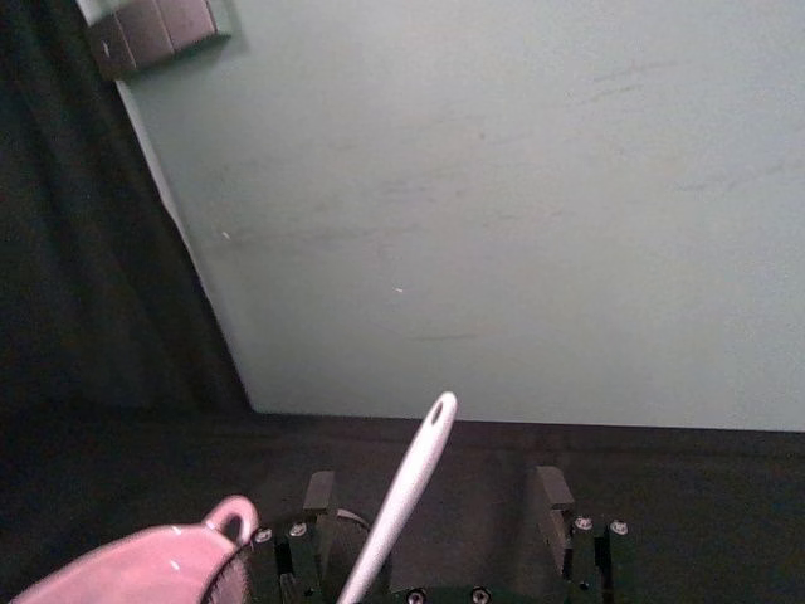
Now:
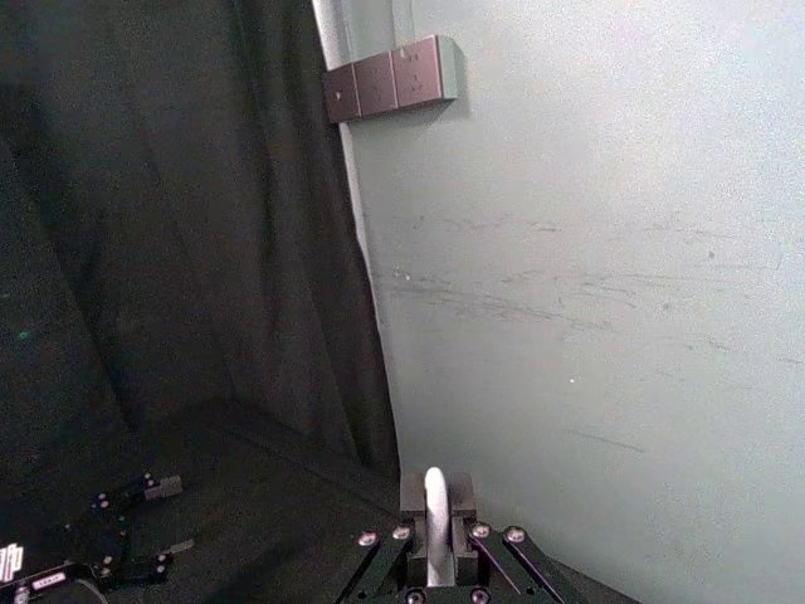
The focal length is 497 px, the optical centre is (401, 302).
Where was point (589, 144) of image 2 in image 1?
[362, 55]
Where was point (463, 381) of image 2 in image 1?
[304, 326]
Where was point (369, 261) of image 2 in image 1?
[182, 228]
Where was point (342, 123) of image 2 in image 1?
[120, 83]
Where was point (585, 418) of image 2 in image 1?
[419, 323]
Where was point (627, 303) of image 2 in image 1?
[427, 200]
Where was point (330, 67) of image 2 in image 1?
[90, 21]
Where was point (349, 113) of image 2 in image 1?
[123, 68]
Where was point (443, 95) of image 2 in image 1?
[216, 29]
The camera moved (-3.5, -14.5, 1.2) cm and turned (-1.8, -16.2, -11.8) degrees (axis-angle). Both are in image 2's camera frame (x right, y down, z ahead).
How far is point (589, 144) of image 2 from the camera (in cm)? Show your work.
Match in image 1: (362, 55)
Lens distortion: small
Without the rotation = (362, 55) rotated by (1.8, 16.2, 11.8) degrees = (560, 39)
Shift in y = 39 - 144 = -105 px
Pixels from centre = 39 - 302 = -263 px
Depth = (focal length * move down - pixels from centre * move ahead) / shift = (497 * (-14.5) - (-263) * 1.2) / (-105) = (-7206.5 - (-315.6)) / (-105) = -6890.9 / (-105) = 65.6 cm
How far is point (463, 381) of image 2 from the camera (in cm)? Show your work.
Match in image 1: (304, 326)
Lens distortion: small
Without the rotation = (304, 326) rotated by (1.8, 16.2, 11.8) degrees = (444, 304)
Shift in y = 304 - 381 = -77 px
Pixels from centre = 304 - 302 = 2 px
Depth = (focal length * move down - pixels from centre * move ahead) / shift = (497 * (-14.5) - 2 * 1.2) / (-77) = (-7206.5 - 2.4) / (-77) = -7208.9 / (-77) = 93.6 cm
